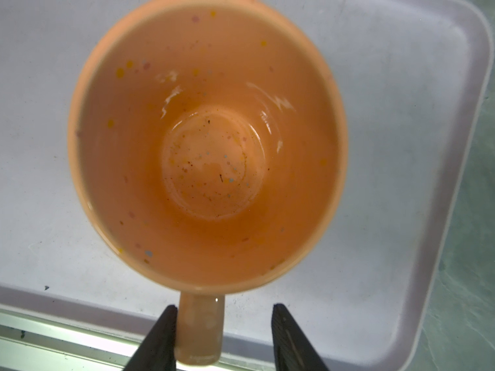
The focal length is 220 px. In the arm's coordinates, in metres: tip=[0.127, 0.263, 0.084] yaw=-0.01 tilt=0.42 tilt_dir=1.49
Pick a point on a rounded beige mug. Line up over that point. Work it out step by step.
Rounded beige mug: at (208, 120)
Where the gripper would land: (227, 316)
Gap right in the picture ≈ -0.012 m
Gap up in the picture ≈ 0.090 m
Picture right, in the arm's axes = (cos(yaw), sin(yaw)) = (cos(-0.01), sin(-0.01)) = (1.000, -0.010)
Picture up, in the arm's axes = (-sin(yaw), cos(yaw)) = (0.010, 1.000)
Move = gap right * picture right + gap up * picture up = -0.012 * (1.000, -0.010) + 0.090 * (0.010, 1.000) = (-0.011, 0.090) m
Target = tip + move = (0.127, 0.263) + (-0.011, 0.090) = (0.116, 0.353) m
Distance to move = sqrt((-0.011)^2 + 0.090^2) = 0.091 m
Lined up before moving (within 0.02 m)? 0.091 >= 0.02, so no
